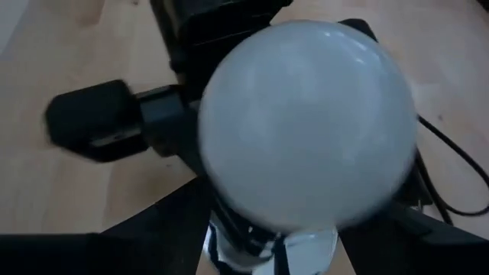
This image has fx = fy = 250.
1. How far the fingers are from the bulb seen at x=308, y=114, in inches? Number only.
2
